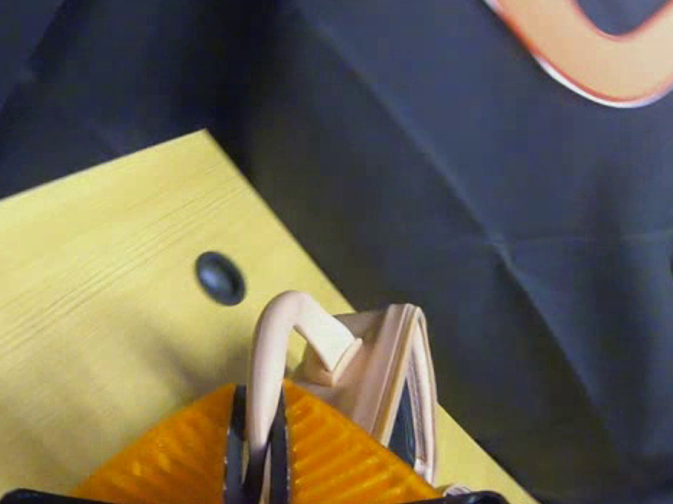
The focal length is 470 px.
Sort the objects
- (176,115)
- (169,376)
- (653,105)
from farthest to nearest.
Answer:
1. (176,115)
2. (653,105)
3. (169,376)

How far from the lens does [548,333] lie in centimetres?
45.2

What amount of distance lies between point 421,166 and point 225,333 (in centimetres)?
23.5

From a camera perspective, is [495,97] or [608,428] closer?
[495,97]

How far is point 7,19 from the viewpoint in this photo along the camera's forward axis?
329mm

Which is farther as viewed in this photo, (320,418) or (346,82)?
(346,82)

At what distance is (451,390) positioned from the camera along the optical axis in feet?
1.70

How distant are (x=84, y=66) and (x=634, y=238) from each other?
0.62 m

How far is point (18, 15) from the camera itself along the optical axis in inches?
13.06

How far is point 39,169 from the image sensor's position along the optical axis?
0.49 meters

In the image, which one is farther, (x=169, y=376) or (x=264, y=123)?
(x=264, y=123)

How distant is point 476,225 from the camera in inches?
16.45

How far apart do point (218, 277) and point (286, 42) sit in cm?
24.5

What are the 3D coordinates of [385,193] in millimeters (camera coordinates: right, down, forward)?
(46, -61, 421)

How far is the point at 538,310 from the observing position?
1.454 ft

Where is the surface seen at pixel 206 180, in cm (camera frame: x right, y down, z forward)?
(-11.8, -7.3, 40.0)

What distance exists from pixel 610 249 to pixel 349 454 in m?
0.40

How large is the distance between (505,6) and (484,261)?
268mm

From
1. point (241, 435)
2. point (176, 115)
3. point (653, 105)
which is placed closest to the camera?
point (241, 435)

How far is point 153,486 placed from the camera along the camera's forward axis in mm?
84

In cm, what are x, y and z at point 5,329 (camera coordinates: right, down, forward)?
(-17.0, 5.3, 19.2)

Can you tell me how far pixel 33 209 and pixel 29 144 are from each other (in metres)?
0.34

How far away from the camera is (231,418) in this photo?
0.12 metres
